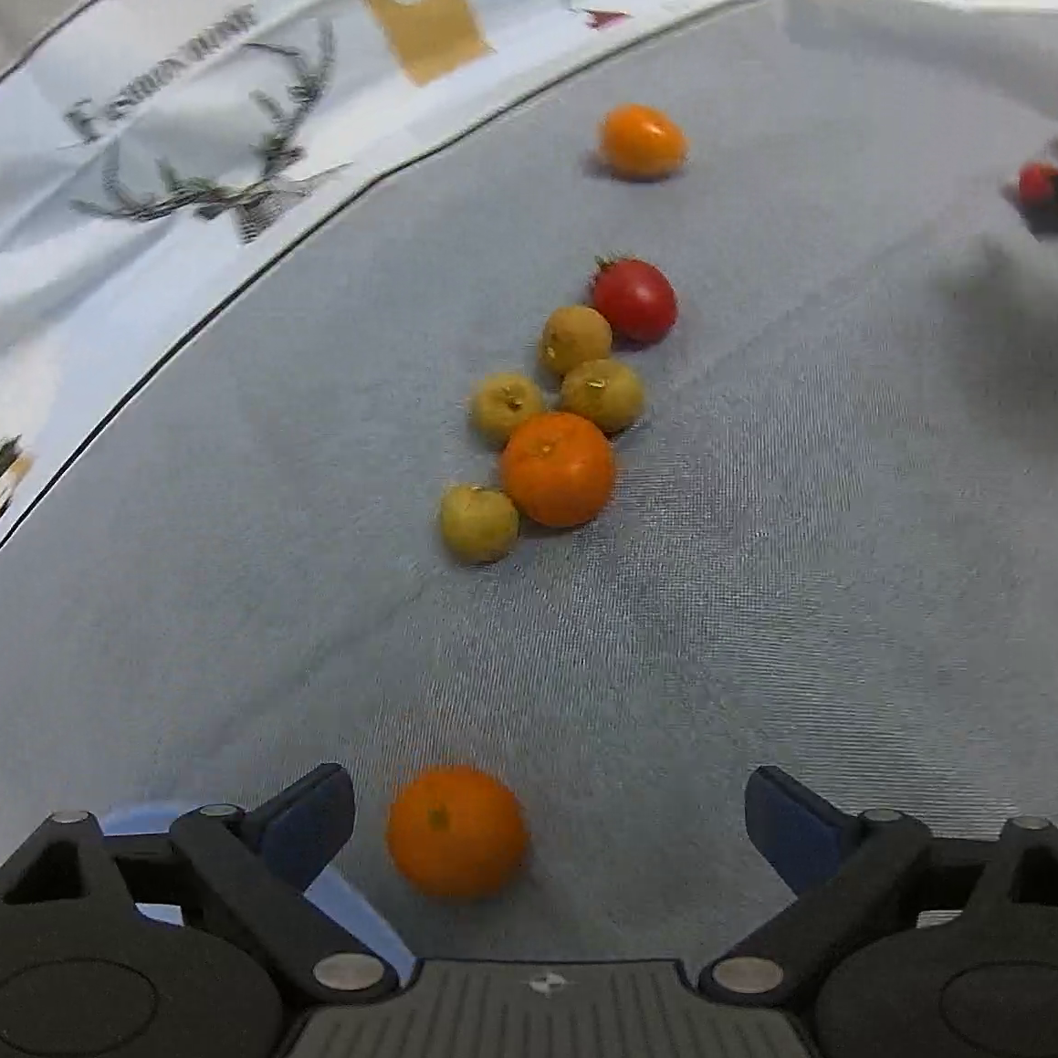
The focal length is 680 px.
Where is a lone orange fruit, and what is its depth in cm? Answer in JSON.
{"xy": [642, 141], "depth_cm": 25.4}
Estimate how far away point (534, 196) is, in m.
0.276
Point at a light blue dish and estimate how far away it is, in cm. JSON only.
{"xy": [351, 898], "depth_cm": 16.6}
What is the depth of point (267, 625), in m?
0.230
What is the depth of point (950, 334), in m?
0.213
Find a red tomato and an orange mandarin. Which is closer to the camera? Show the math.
Red tomato: at (635, 298), depth ≈ 22.5 cm
Orange mandarin: at (457, 830), depth ≈ 16.6 cm
Depths: 16.6 < 22.5
Closer to the camera: orange mandarin
